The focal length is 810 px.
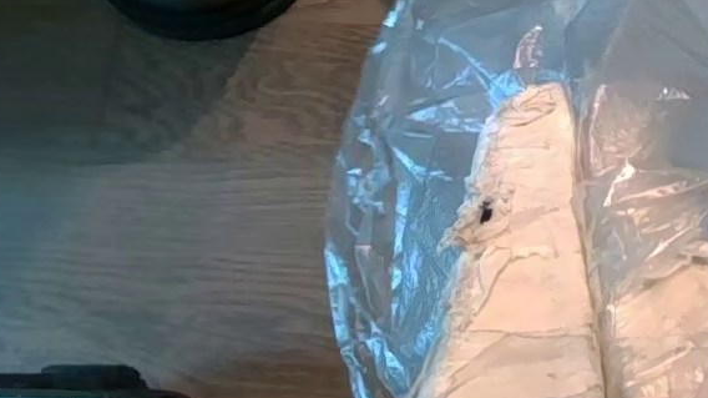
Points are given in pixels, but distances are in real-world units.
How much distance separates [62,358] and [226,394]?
146 mm

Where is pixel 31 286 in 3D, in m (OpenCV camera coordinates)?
(-0.273, 0.074, 0.757)

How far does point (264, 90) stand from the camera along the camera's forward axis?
0.744 metres

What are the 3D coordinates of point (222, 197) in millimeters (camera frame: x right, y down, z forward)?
(-112, -2, 735)

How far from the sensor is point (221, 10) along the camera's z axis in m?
0.742

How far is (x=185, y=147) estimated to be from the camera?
75.1 centimetres

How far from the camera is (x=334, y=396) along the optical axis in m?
0.681

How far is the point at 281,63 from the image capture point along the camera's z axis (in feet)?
2.446

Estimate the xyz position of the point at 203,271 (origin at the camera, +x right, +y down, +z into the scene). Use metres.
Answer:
(-0.125, 0.062, 0.727)

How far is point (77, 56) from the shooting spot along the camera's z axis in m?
0.789

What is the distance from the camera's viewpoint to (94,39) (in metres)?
0.789

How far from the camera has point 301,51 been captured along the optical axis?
2.439 ft

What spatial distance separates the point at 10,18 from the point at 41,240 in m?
0.217

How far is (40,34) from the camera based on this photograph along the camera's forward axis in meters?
0.802
